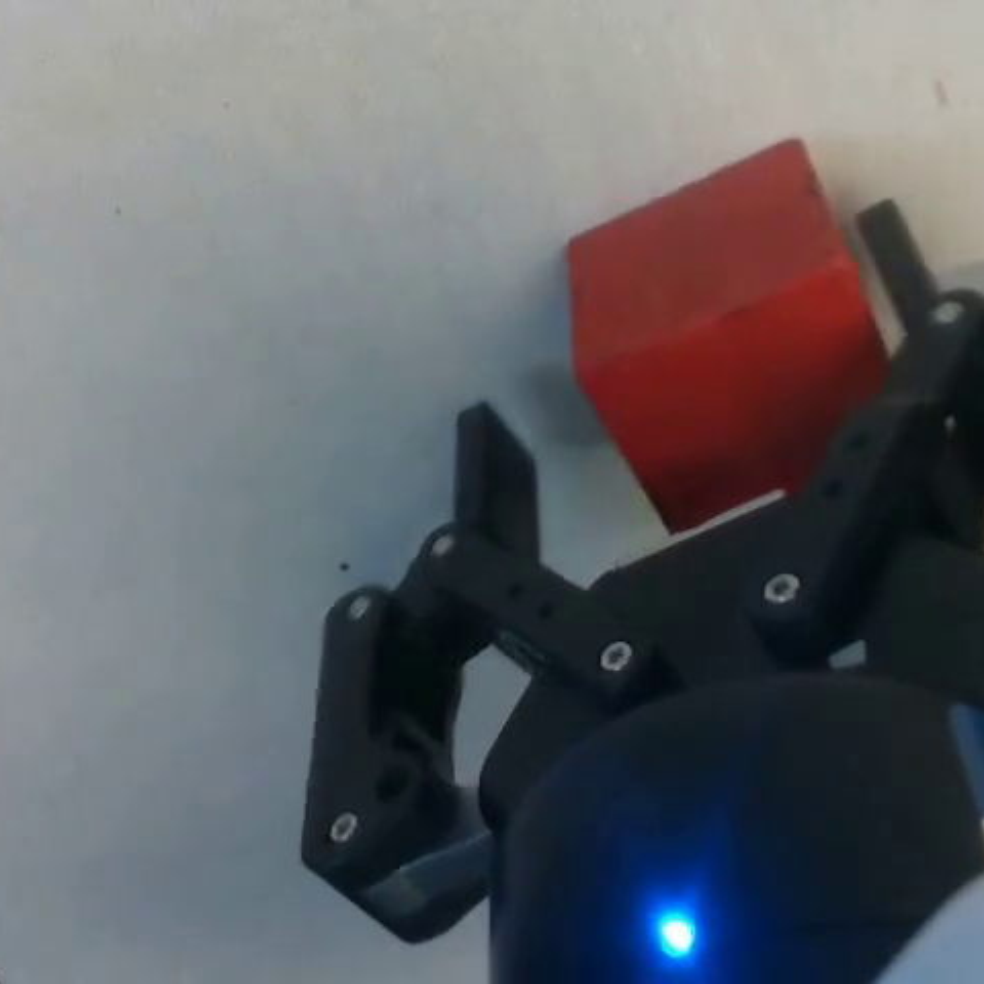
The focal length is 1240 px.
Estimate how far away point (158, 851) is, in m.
0.38
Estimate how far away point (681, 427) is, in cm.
21.1
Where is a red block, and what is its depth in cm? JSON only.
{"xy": [724, 329], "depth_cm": 19.6}
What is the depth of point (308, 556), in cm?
30.4
